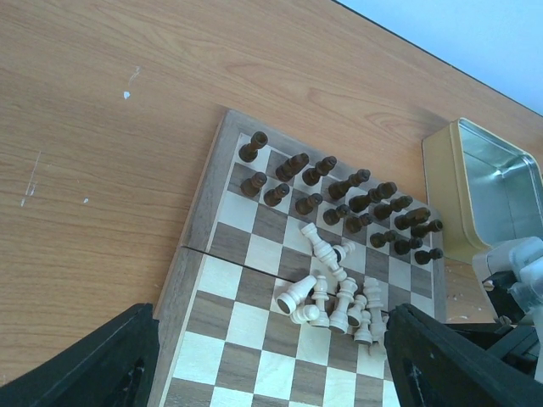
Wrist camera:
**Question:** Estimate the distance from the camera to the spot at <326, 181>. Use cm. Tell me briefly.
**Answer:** Around 33.9 centimeters.

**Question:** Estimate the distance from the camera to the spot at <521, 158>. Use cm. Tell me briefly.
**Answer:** Around 50.5 centimeters.

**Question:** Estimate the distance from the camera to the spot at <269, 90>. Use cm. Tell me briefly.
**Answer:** Around 38.1 centimeters.

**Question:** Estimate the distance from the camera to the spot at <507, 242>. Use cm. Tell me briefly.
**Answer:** Around 19.2 centimeters.

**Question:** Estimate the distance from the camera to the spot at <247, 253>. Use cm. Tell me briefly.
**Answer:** Around 27.4 centimeters.

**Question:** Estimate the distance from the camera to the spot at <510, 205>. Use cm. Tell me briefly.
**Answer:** Around 52.1 centimeters.

